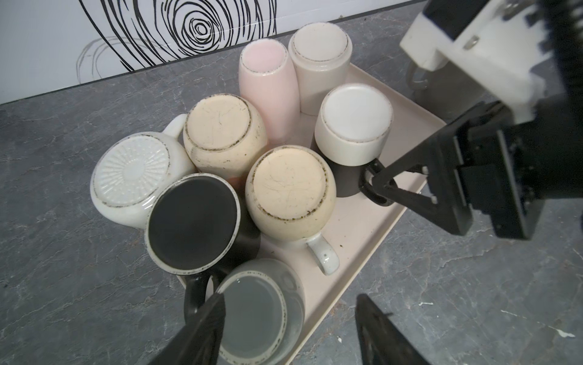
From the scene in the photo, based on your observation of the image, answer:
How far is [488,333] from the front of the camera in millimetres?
212

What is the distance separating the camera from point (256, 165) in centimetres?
18.6

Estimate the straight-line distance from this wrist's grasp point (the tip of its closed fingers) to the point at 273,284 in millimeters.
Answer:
51

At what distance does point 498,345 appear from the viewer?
20.7cm

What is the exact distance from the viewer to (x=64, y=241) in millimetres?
268

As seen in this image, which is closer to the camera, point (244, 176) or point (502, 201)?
point (502, 201)

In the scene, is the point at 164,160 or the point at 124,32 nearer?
the point at 164,160

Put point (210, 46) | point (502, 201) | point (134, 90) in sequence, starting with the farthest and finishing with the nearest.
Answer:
point (210, 46), point (134, 90), point (502, 201)

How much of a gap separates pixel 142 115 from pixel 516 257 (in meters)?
0.550

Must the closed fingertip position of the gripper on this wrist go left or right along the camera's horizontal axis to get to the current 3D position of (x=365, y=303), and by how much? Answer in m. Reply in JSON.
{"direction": "right", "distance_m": 0.032}

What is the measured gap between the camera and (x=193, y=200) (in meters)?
0.175

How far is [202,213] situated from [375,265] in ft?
0.651

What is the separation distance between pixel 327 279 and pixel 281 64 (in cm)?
22.9

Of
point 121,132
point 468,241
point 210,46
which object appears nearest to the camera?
point 468,241

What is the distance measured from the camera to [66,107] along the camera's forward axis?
0.355 m

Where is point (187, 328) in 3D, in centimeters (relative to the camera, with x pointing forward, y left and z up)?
(7.1, 3.5, -4.6)

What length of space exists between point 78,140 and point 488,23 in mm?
498

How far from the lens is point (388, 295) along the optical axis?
8.99 inches

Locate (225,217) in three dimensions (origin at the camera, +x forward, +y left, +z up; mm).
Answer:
(168, 53, -24)

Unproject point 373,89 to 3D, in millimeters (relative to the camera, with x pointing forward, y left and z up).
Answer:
(202, -82, 89)

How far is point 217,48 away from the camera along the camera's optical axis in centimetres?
42.0

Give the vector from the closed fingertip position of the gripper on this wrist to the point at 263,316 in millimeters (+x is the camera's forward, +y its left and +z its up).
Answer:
(42, 17, -30)

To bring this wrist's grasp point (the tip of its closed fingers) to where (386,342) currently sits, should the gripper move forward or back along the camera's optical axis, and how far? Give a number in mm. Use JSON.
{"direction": "back", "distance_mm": 30}

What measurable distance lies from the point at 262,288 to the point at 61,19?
1.665ft

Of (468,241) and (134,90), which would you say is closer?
(468,241)

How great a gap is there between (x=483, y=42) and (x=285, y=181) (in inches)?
5.88

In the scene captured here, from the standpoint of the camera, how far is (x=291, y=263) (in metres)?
0.244
